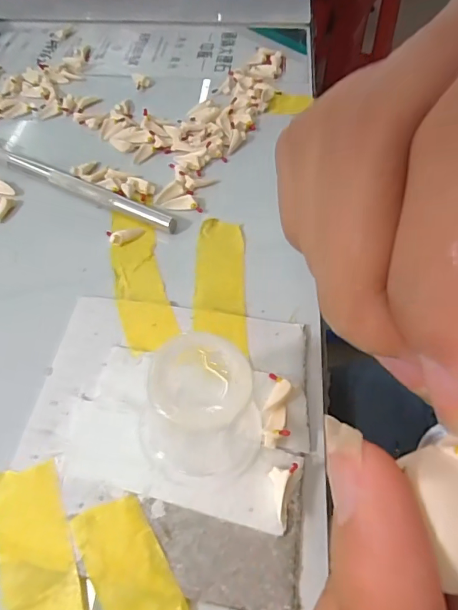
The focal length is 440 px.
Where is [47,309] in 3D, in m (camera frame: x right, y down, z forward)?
(-0.073, 0.002, 0.171)

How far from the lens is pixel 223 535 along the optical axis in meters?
0.13

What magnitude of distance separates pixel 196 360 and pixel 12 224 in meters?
0.14

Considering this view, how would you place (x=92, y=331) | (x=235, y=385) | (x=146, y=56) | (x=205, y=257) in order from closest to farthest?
(x=235, y=385) < (x=92, y=331) < (x=205, y=257) < (x=146, y=56)

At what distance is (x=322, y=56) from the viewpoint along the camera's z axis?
1.38m

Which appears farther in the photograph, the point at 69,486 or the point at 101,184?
the point at 101,184

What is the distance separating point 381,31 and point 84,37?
140.9 cm

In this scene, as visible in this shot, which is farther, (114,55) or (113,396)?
(114,55)

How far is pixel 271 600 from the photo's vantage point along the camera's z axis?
120mm

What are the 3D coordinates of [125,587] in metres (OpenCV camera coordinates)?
(-0.028, 0.076, 0.118)

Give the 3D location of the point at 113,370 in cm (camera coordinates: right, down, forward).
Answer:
(-4.1, 2.3, 15.3)

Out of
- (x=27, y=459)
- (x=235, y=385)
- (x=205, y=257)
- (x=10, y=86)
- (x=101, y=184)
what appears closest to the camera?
(x=235, y=385)

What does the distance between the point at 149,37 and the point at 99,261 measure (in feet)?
0.67

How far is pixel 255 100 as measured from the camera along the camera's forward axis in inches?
9.78

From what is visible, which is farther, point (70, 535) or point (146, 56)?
point (146, 56)

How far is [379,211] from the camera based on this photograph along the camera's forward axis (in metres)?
0.07

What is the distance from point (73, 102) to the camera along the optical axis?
9.88 inches

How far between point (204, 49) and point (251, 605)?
30.8cm

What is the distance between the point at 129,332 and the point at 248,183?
104 millimetres

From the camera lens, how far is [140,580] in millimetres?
119

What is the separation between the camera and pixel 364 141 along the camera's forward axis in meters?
0.07

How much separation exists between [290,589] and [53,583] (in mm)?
64

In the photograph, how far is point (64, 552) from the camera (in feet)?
0.40
